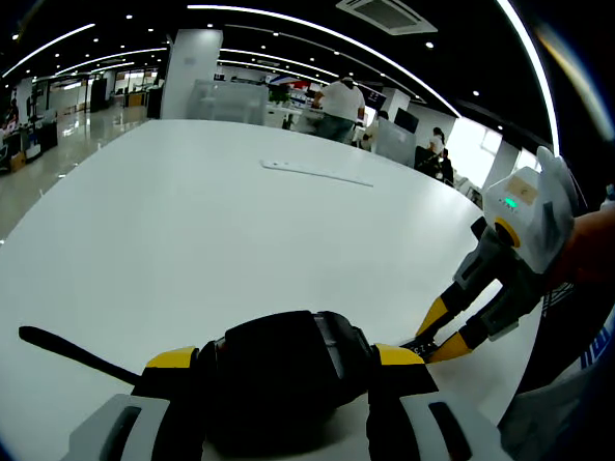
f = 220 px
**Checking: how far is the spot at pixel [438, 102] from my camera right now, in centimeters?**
Roughly 479.5 centimeters from the viewpoint.

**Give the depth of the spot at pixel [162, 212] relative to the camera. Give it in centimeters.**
Its depth is about 23.1 centimeters.

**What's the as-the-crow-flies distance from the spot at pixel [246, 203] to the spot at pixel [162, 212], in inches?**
My estimate is 4.7 inches.

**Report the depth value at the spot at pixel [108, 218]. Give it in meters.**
Close to 0.190 meters.

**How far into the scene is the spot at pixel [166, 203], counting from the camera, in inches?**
Around 9.8 inches.

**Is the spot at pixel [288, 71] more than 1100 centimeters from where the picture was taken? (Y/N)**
N

